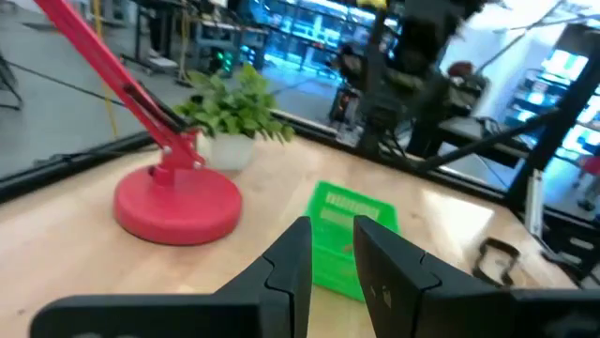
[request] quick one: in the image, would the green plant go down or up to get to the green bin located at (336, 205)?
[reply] down
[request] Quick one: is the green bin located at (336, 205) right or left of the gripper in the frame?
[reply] right
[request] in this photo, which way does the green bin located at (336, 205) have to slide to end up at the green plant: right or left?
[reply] left
